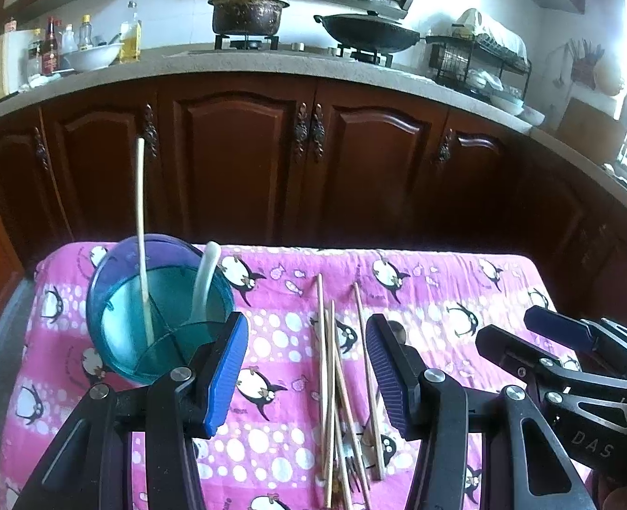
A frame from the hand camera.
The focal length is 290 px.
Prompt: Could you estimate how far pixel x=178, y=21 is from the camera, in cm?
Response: Approximately 78.6 cm.

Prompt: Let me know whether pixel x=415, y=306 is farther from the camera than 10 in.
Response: yes

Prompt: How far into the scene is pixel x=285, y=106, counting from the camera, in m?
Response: 0.647 m, roughly.

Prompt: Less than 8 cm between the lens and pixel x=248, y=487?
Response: no

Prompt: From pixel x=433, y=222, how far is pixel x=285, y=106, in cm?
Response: I get 64.6 cm.

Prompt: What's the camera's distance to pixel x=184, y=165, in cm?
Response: I'd estimate 69.5 cm.

